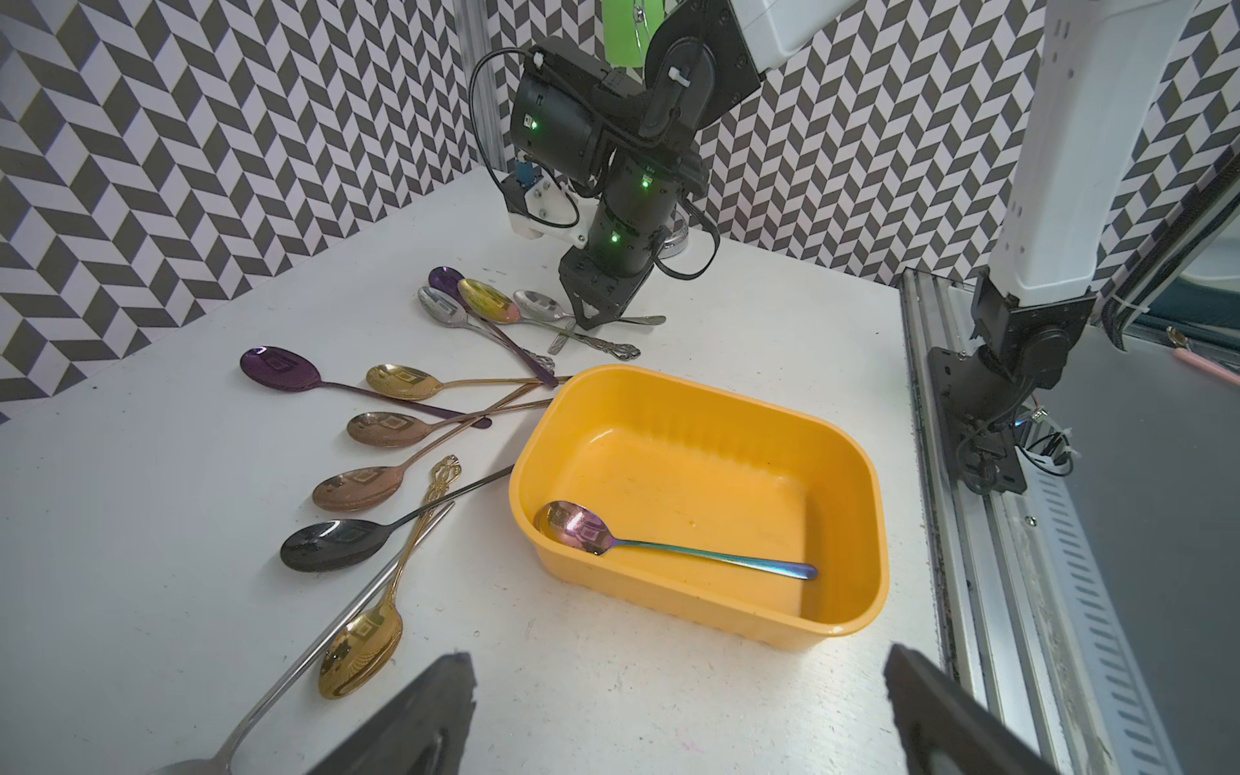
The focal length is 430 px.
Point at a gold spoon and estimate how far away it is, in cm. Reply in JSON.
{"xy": [359, 488], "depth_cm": 30.8}
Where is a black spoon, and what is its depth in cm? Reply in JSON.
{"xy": [333, 544], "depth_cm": 27.5}
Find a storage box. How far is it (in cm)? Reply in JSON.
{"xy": [708, 469], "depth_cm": 37.4}
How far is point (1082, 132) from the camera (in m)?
0.276
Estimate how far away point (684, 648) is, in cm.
28.1
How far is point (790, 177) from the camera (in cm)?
65.2
